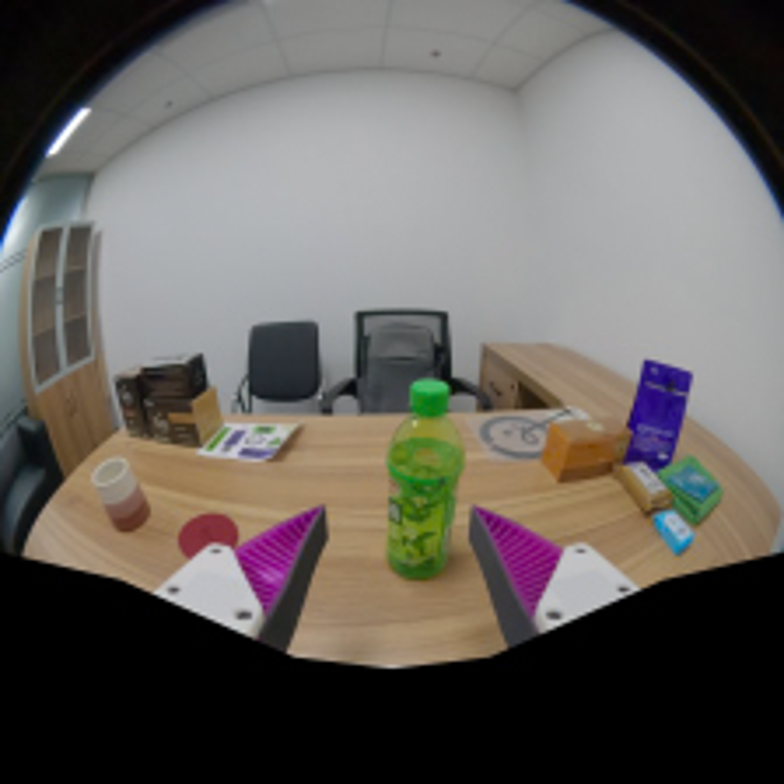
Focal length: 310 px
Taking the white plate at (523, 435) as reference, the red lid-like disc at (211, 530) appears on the left side in the photo.
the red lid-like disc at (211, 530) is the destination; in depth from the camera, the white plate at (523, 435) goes closer
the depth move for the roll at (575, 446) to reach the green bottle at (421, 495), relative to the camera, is closer
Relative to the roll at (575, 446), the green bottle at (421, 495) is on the left in the image.
